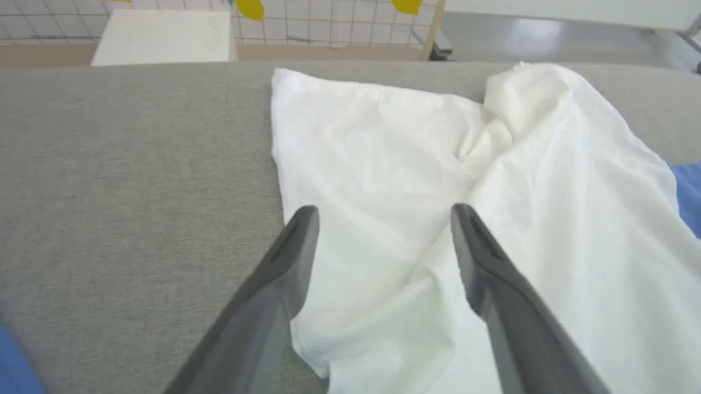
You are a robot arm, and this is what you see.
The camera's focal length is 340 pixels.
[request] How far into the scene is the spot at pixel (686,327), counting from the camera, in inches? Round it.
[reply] Around 7 inches.
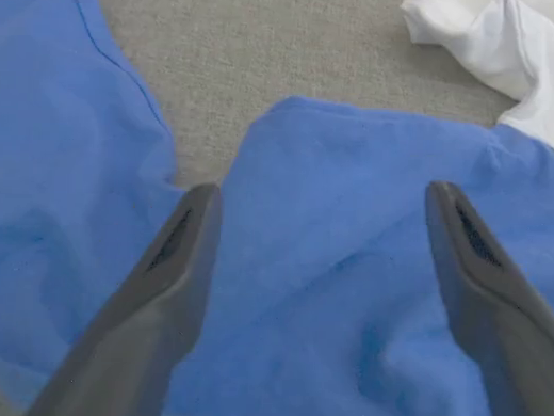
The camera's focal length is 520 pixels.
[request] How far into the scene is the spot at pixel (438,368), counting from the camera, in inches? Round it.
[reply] Around 6 inches.
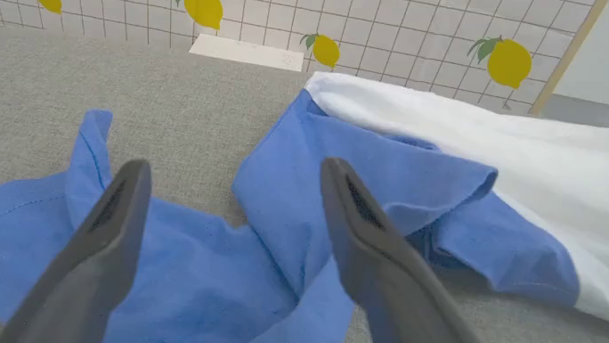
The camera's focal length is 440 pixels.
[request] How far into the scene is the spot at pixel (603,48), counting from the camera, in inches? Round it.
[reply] Around 42 inches.
